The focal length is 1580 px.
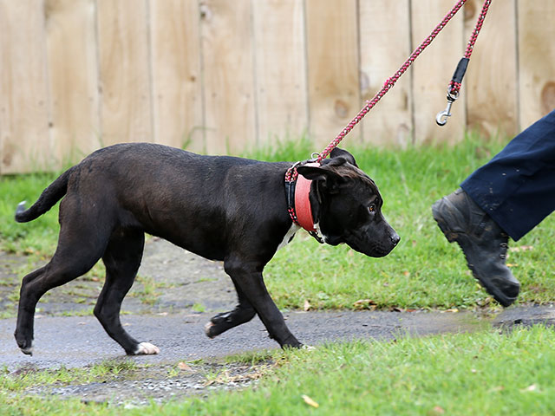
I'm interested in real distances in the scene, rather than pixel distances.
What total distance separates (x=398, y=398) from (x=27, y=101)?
9.18 m

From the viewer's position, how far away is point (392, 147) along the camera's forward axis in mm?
13969

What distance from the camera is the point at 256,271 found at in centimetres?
780

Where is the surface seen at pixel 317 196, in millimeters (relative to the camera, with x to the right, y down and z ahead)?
(194, -56, 7613)

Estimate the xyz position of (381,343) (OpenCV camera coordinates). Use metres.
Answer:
(0.47, 0.61, 7.12)

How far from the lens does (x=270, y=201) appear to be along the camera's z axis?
7.77m

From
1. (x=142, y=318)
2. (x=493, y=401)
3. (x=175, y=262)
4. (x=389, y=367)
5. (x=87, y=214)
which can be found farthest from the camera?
(x=175, y=262)

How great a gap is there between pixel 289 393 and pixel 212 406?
299 mm

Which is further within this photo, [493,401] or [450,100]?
[450,100]

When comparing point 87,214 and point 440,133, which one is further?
point 440,133

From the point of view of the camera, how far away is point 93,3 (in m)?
14.1

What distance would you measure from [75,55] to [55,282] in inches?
250

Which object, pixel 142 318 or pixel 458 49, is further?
pixel 458 49

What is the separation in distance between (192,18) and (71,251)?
6392mm

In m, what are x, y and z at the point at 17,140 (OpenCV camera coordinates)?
(-2.33, -0.60, 14.20)

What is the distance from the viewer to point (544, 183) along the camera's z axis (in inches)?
320

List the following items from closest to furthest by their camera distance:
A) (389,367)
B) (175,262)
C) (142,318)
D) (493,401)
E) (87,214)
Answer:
(493,401), (389,367), (87,214), (142,318), (175,262)

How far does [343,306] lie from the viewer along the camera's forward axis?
33.0ft

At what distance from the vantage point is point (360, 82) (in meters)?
14.0

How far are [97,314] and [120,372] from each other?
1.06 m

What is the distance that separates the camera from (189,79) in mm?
14172

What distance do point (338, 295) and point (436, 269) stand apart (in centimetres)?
75

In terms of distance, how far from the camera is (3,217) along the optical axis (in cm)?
1336
